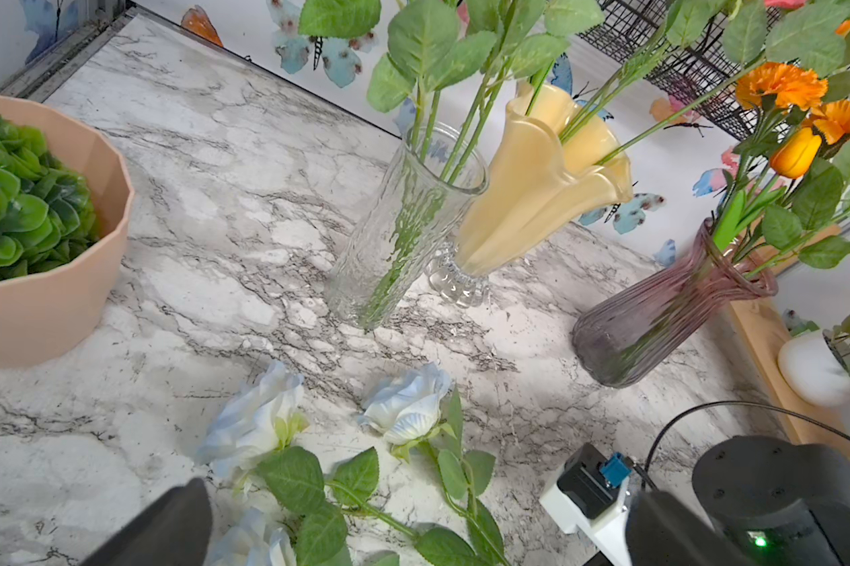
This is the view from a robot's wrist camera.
In gripper-forward terms, how far away is the tan pot at (x=14, y=322) from the tips?
Answer: around 15.5 centimeters
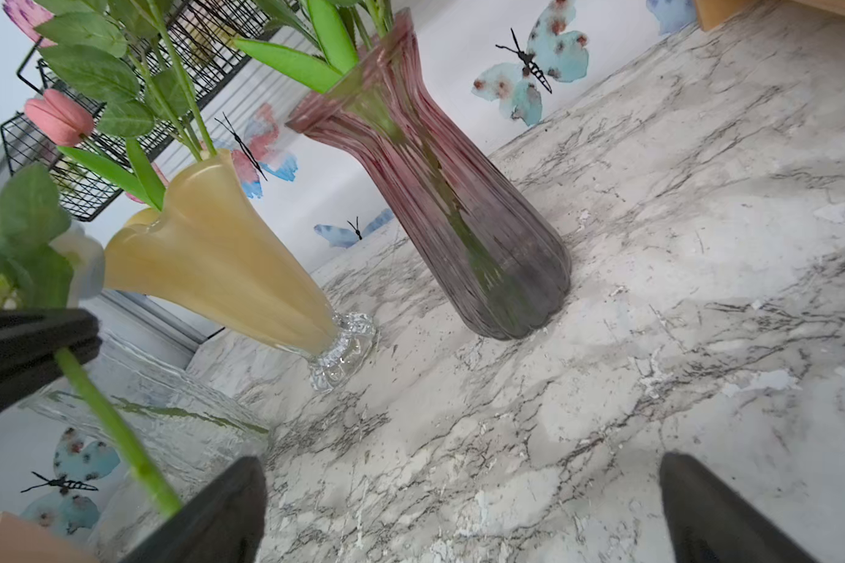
In gripper-forward terms, how far away is the yellow vase at (x=198, y=252) from the tips?
Answer: around 22.0 centimeters
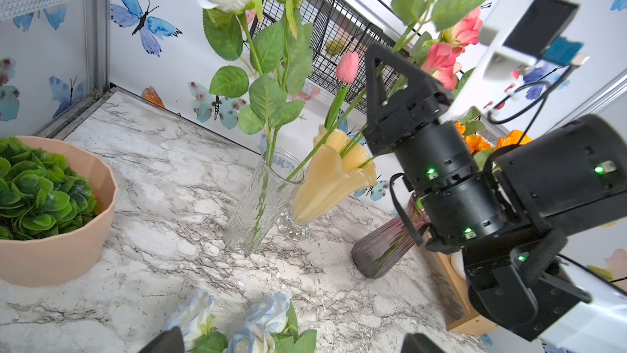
In gripper-forward terms, how far away is the tan pot at (x=49, y=261) from the tips?
Answer: around 13.5 centimeters
